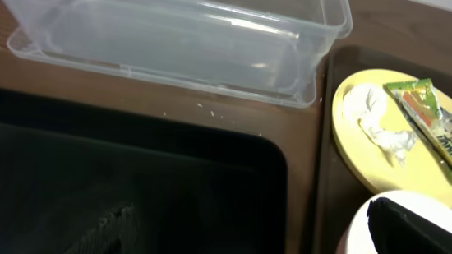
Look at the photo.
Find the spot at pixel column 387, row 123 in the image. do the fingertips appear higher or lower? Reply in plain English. The fingertips are lower in the image.
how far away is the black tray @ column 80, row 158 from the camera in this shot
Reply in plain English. From the lens, the black tray @ column 80, row 158 is about 22.0 centimeters away.
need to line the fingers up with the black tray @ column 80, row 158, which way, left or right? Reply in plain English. Horizontally, the black tray @ column 80, row 158 is offset from the gripper to the left.
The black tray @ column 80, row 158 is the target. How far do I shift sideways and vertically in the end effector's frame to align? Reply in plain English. The alignment correction needed for the black tray @ column 80, row 158 in the end effector's frame is 14.2 centimeters left and 5.4 centimeters down.
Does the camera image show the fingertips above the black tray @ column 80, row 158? No.
